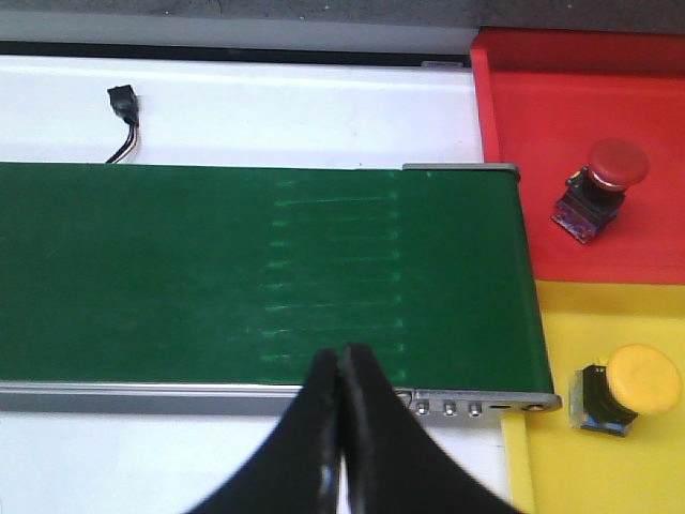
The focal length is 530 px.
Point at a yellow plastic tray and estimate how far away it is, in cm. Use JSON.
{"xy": [564, 468], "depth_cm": 32.7}
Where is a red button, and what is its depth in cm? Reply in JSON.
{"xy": [619, 165], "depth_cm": 34.7}
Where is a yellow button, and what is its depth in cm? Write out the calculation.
Pixel: (645, 382)
Edge pixels: (644, 345), (644, 413)
Size in the image = 413 - 345 = 68 px
Actual size ≈ 3.6 cm
Depth = focal length · actual size / size in the image = 530 · 3.6 / 68 = 28.1 cm
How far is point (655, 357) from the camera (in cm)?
28.2
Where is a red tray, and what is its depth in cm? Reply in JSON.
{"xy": [558, 91], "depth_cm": 48.4}
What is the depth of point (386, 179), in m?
0.35
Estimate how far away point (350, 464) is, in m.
0.09
